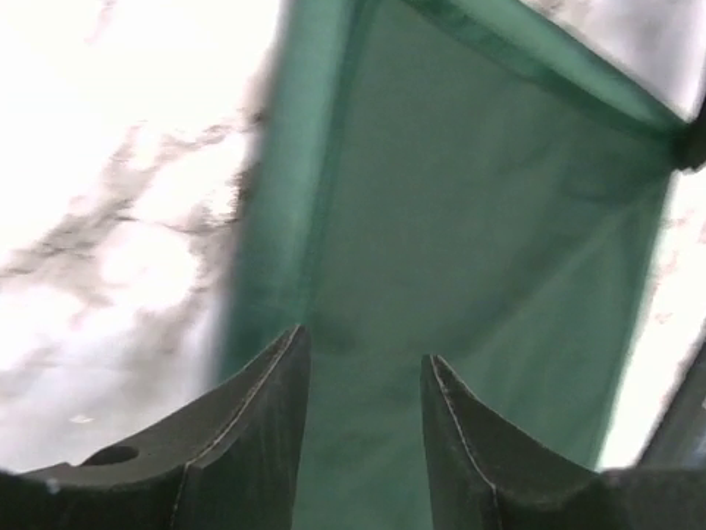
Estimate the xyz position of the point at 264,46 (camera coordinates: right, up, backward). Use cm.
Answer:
(-2.5, 6.2, -16.9)

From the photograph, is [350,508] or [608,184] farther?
[608,184]

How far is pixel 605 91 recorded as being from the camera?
0.847 ft

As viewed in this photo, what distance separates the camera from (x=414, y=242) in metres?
0.213

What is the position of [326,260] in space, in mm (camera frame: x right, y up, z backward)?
(-9, 1, -192)

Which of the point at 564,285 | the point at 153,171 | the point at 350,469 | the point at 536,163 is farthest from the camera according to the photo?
the point at 564,285

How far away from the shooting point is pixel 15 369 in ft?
0.479

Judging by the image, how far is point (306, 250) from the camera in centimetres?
18.7

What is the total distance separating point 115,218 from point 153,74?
38 mm

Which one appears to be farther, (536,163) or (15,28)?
(536,163)

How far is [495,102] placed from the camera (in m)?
0.224

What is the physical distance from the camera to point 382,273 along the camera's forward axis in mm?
207

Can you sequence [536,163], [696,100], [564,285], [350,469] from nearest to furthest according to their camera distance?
[350,469], [536,163], [564,285], [696,100]

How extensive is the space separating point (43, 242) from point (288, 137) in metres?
0.073

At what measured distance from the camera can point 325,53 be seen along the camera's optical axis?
0.590 feet

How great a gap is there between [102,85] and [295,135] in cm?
5.5

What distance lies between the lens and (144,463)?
0.080 m

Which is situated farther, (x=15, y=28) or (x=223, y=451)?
(x=15, y=28)

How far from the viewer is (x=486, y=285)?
23.8 centimetres

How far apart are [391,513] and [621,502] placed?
0.708 feet

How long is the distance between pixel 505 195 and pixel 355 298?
0.267 ft

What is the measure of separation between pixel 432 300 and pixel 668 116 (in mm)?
169

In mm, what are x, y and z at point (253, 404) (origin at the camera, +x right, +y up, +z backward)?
(-18, -26, -105)
